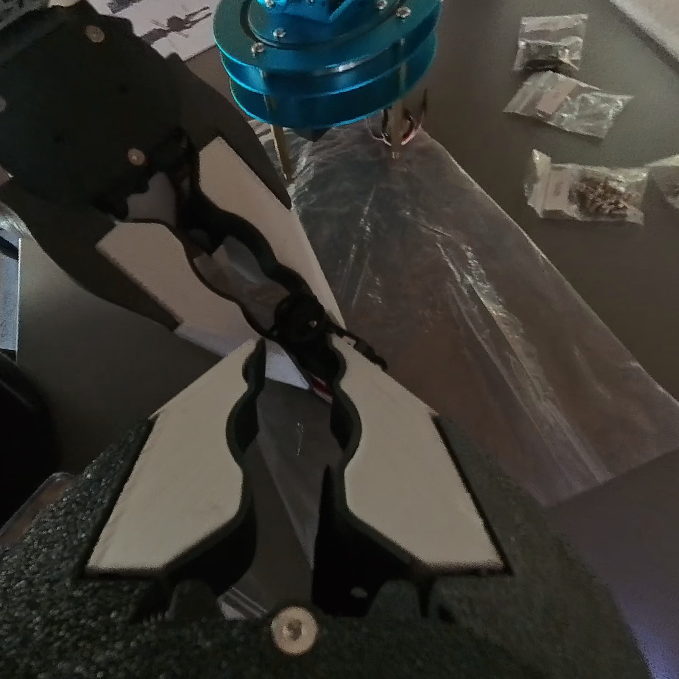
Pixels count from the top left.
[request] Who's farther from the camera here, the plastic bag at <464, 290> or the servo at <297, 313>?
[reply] plastic bag
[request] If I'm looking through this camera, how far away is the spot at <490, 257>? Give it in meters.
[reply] 0.229
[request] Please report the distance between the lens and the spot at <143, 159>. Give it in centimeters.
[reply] 14.7
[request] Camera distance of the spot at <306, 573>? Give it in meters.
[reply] 0.160
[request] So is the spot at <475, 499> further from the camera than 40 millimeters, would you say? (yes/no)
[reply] yes
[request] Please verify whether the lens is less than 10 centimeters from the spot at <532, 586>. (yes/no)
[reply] yes
